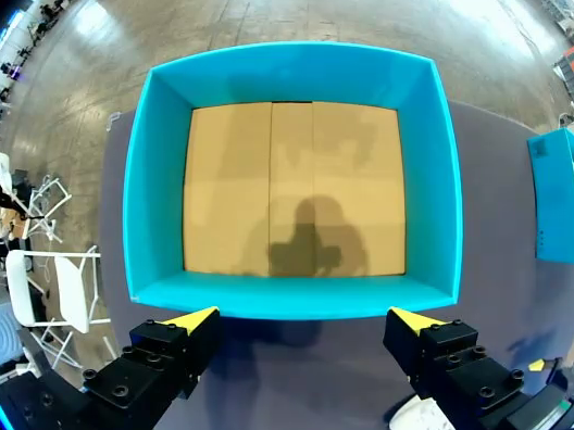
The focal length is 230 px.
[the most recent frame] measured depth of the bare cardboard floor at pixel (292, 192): 0.341 metres
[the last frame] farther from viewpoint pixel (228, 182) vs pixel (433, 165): pixel (228, 182)
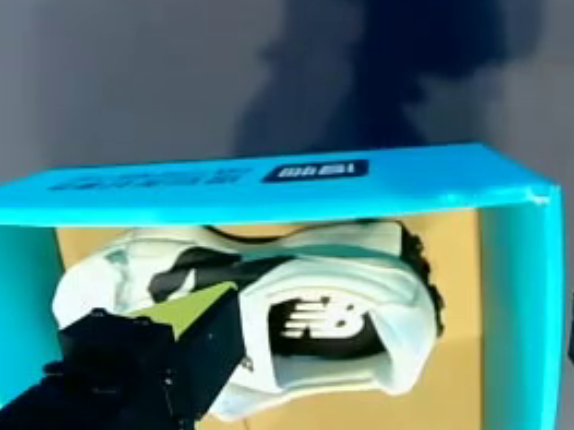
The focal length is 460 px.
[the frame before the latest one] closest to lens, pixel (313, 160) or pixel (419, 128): pixel (419, 128)
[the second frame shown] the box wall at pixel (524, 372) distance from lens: 0.228 metres
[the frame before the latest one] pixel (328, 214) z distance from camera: 0.336 metres
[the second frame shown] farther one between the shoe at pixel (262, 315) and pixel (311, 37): pixel (311, 37)
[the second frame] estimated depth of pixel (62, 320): 0.333 metres
